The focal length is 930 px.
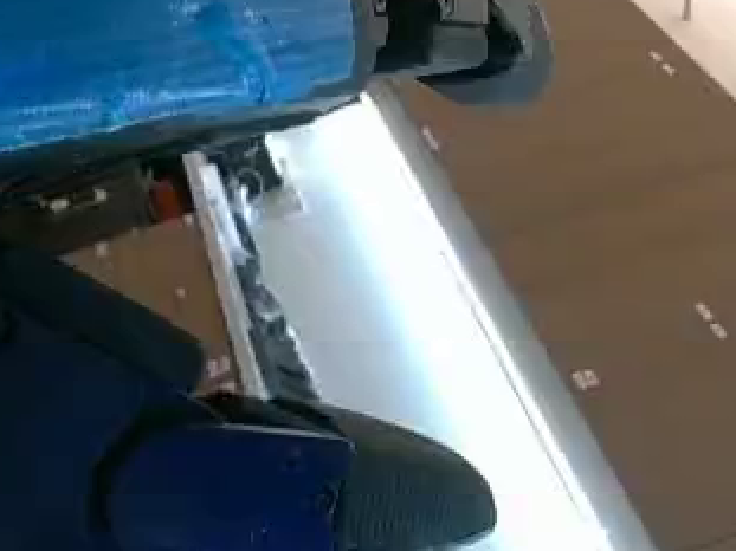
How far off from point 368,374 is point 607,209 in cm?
75.6

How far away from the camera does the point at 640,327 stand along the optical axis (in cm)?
214.1

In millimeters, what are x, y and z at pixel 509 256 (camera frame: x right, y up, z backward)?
(362, 48, -2373)

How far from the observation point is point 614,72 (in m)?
2.750

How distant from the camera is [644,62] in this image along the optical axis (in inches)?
108.53

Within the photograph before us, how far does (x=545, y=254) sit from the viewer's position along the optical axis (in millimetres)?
2343

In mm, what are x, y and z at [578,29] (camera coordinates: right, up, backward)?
(667, 779, -2932)

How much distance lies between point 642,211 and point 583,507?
0.793 meters

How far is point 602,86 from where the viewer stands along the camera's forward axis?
8.931ft

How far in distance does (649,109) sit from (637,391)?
37.19 inches

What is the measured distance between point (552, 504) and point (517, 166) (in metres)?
0.945

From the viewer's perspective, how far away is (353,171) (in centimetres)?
302.0

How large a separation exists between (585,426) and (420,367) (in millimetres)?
517

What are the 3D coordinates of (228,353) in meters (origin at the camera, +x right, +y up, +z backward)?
(-0.356, -0.199, -2.374)

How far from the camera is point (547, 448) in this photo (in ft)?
6.856

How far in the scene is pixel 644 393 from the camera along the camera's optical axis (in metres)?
2.028

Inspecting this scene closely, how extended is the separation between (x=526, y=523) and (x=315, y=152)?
1512 mm

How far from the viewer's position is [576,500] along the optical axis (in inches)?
79.19
